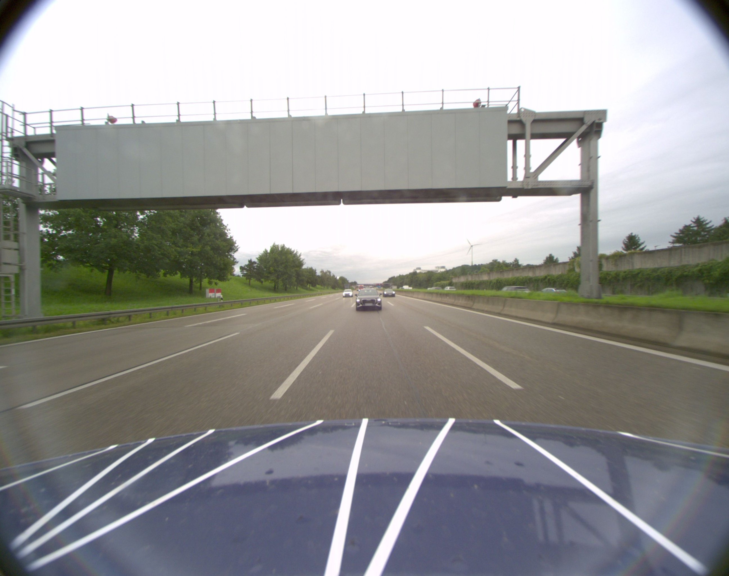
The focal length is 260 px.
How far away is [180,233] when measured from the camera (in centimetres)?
3067

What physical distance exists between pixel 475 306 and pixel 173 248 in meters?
30.0

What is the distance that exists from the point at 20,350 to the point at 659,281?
52.5 m

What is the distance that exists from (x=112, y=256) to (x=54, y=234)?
5.88 m

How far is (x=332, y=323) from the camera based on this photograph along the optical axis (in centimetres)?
1220

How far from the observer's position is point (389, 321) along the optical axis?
482 inches

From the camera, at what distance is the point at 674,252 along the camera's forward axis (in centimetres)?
3009

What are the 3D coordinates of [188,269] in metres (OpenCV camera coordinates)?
(-26.05, -3.10, 37.55)

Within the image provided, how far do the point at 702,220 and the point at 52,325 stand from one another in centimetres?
7562

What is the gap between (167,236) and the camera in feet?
85.3

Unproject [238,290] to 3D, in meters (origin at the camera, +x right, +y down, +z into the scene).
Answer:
(-24.47, -0.06, 49.31)

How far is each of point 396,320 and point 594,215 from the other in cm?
888

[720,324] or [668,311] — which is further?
[668,311]

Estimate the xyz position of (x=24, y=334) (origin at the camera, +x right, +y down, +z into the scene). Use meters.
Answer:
(-13.29, 1.69, 9.96)

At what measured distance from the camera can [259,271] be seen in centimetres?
6125

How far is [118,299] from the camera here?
24.1 meters

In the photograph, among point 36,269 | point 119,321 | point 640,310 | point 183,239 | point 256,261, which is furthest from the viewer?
point 256,261

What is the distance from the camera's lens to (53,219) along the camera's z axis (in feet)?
68.6

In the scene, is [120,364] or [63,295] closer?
[120,364]

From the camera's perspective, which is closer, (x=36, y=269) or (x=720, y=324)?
(x=720, y=324)

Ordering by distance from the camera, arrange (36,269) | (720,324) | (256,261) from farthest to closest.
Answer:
(256,261)
(36,269)
(720,324)

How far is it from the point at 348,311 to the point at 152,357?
12005 mm

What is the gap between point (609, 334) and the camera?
272 inches
